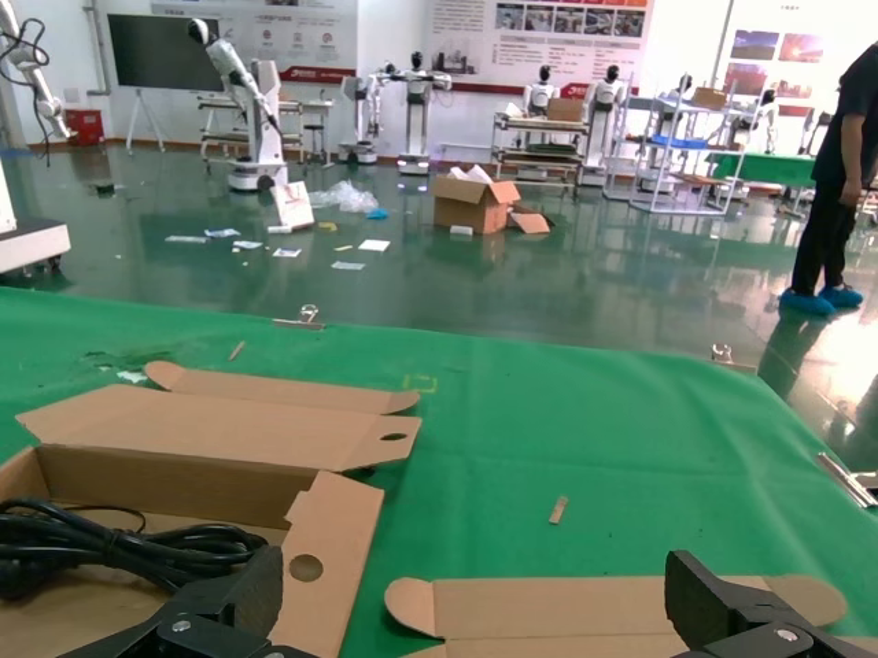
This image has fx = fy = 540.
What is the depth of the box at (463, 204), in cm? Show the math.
Actual size ≈ 56.6 cm
Endpoints: (435, 202), (507, 208)
Size in pixels = √((507 − 435)² + (208 − 202)²) = 72 px
Depth = focal length × actual size ÷ size in pixels = 540 × 56.6 ÷ 72 = 424.5 cm
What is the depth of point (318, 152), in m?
5.784
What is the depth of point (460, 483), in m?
0.473
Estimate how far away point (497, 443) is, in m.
0.531
